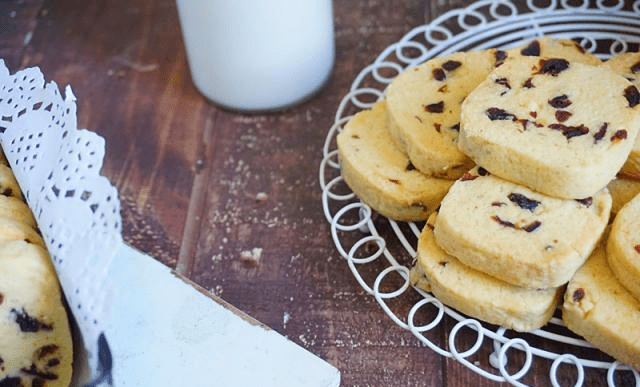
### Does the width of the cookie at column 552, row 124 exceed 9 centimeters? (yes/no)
No

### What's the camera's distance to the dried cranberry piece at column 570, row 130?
36.4 centimeters

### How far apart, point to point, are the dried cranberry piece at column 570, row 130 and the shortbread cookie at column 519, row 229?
3.5 centimeters

